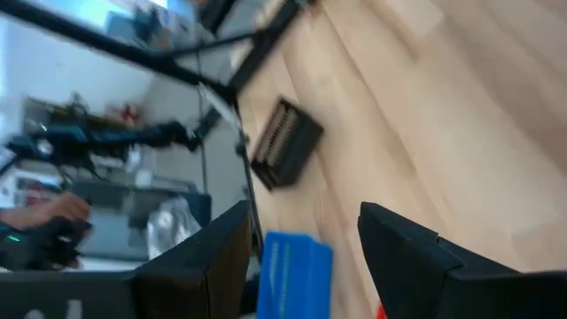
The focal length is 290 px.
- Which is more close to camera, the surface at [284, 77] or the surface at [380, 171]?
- the surface at [380, 171]
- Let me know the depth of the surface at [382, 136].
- Approximately 0.417m.
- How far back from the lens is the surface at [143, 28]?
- It's 4.685m away.
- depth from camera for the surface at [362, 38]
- About 0.488m.
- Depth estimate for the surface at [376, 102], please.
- About 0.439m from the camera.
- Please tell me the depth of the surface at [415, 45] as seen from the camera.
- Estimated at 0.404m.
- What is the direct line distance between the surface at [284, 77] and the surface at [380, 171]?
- Best guess: 0.349m.
